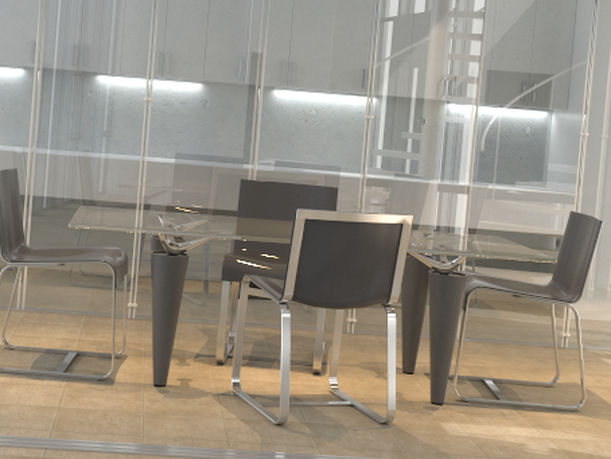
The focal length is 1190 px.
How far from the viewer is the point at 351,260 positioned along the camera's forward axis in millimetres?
5093

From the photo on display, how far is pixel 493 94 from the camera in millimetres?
7354

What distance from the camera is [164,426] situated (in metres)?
4.91

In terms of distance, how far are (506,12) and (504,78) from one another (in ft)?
1.32

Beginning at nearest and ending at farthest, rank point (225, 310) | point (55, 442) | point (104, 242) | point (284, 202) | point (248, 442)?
point (55, 442)
point (248, 442)
point (225, 310)
point (284, 202)
point (104, 242)

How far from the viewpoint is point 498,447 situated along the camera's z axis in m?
5.09

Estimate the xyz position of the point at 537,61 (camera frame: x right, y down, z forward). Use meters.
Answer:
(1.41, -1.03, 7.35)

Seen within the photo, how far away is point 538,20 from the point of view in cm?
732

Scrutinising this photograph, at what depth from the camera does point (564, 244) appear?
629 centimetres

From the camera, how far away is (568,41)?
7.34 meters

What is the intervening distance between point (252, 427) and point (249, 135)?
2.58 metres

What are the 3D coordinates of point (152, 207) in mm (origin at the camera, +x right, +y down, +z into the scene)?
(-916, -129, 7116)

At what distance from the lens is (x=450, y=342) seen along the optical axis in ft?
18.7

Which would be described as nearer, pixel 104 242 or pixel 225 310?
pixel 225 310

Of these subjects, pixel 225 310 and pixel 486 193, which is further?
pixel 486 193

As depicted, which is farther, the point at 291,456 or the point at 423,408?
the point at 423,408

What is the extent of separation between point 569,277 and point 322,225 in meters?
1.70

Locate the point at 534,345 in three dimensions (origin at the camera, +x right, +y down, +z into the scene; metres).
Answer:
(1.40, 0.70, 7.52)

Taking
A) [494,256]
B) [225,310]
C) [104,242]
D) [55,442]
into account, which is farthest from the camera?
[104,242]

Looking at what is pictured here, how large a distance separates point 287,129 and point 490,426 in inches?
97.5

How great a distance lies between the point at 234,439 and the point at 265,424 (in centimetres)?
29

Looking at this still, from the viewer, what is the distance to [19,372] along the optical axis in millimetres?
5545

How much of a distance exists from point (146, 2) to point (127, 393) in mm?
2632
